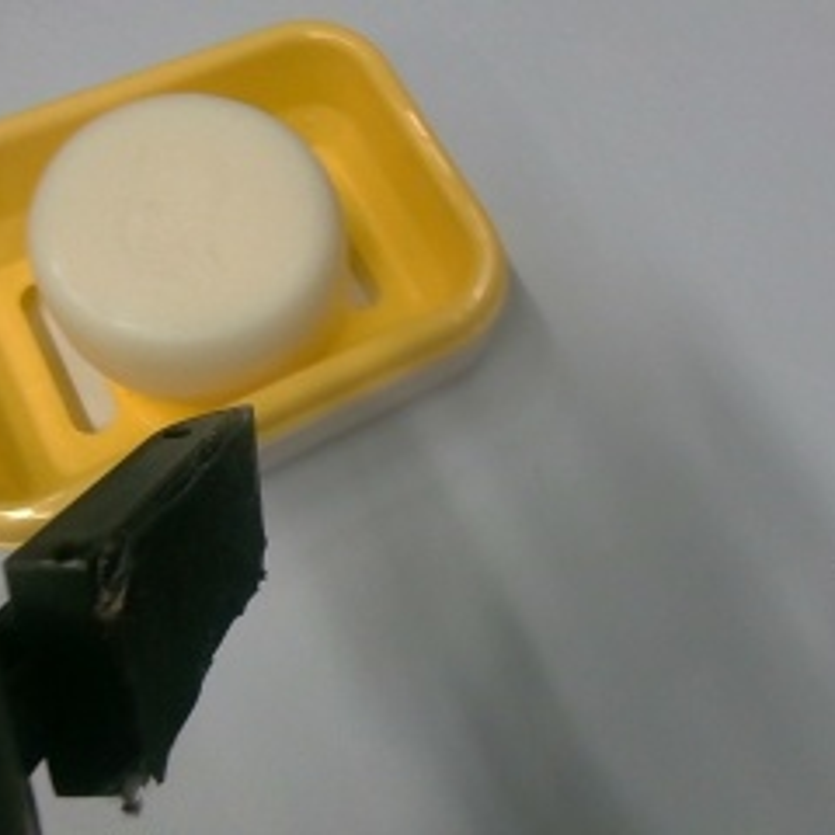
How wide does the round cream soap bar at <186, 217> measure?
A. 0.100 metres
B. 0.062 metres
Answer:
B
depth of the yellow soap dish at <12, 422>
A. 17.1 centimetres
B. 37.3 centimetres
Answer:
A
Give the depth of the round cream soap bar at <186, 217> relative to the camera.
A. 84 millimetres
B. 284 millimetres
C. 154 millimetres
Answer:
C
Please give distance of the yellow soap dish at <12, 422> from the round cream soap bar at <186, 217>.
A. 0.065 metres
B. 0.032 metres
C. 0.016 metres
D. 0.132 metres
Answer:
A
